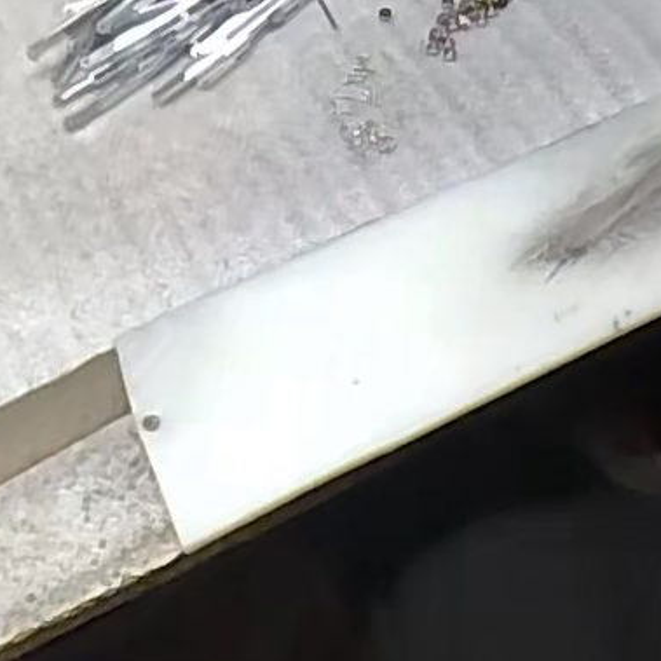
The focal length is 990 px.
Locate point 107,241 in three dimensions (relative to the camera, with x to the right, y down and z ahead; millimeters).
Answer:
(-96, -39, 442)

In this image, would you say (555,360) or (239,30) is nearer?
(555,360)

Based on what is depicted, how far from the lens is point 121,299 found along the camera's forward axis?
42.7cm

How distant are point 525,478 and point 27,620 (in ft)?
0.762

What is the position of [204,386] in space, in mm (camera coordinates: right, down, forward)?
(-48, 21, 398)

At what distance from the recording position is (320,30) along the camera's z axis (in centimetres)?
47.8

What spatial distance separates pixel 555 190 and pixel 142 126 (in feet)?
0.639

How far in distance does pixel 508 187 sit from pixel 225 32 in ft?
0.528

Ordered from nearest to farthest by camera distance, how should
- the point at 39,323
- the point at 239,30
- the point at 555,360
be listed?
the point at 555,360 → the point at 39,323 → the point at 239,30

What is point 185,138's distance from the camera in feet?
1.513

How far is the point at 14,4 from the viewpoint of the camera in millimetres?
511

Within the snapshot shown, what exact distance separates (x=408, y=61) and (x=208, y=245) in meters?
0.131

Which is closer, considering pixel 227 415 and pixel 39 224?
pixel 227 415

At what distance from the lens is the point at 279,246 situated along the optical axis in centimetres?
42.7

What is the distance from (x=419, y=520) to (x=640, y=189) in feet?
0.624

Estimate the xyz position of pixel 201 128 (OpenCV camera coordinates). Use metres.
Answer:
(-0.060, -0.095, 0.463)

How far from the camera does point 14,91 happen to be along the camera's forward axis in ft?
1.579

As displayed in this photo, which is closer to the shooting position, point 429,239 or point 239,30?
point 429,239

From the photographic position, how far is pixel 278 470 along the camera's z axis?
382 mm

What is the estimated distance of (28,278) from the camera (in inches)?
17.20

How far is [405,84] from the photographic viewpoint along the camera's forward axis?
0.457 metres

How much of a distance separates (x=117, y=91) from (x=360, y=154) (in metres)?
0.121

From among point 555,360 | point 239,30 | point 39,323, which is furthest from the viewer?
point 239,30
